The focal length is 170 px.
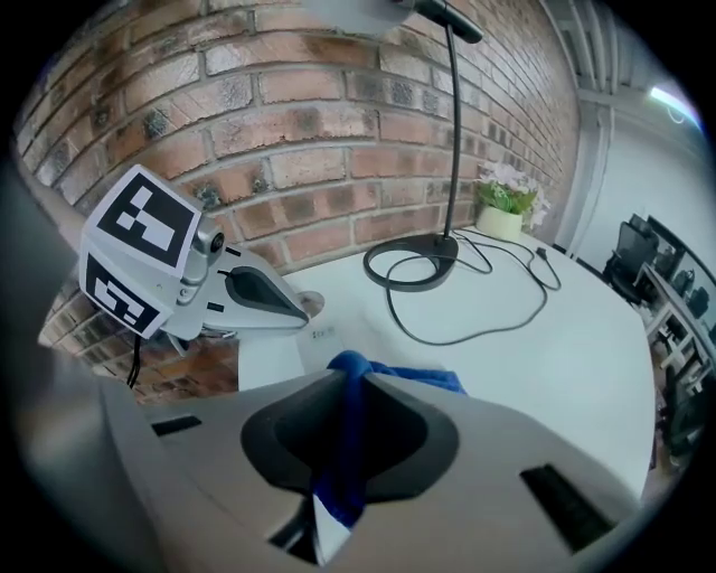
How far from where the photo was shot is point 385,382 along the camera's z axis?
0.09 meters

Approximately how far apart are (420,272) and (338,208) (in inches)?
6.83

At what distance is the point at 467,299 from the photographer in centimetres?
21.4

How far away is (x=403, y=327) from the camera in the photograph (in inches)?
7.11

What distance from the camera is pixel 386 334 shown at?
18.3 centimetres

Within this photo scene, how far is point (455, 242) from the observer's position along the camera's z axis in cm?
30.7

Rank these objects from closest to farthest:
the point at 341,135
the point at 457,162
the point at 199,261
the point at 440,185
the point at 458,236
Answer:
1. the point at 199,261
2. the point at 341,135
3. the point at 457,162
4. the point at 440,185
5. the point at 458,236

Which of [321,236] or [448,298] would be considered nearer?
[448,298]

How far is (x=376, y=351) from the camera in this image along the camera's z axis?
166mm

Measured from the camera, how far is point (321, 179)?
0.23 m

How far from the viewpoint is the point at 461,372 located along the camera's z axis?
0.14m

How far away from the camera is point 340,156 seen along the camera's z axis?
21.9 centimetres

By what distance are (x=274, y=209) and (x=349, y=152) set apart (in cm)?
14.4

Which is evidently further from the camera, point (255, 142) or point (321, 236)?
point (321, 236)

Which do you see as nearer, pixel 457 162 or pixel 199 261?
pixel 199 261

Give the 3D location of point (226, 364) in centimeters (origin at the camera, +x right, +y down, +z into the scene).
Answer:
(-29.7, 18.2, 30.9)

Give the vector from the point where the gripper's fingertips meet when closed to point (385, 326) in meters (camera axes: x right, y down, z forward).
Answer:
(0.041, -0.005, 0.084)

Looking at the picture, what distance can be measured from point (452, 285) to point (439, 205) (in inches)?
9.08

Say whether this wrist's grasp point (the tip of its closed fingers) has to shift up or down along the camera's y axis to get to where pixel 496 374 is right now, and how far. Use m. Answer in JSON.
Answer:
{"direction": "down", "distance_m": 0.037}

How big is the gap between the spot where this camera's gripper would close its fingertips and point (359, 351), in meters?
0.06

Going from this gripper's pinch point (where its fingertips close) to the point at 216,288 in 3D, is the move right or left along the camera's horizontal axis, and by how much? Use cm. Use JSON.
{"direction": "left", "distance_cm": 10.6}

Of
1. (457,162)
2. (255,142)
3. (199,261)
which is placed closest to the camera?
(199,261)

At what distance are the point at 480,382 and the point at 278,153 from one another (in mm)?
357

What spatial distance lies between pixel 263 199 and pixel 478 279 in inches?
14.12

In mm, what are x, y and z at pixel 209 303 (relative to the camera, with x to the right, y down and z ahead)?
(-112, 14, 104)

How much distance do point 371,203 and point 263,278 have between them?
0.745 feet

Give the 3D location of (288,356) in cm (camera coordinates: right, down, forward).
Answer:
(-7.3, 7.7, 16.6)
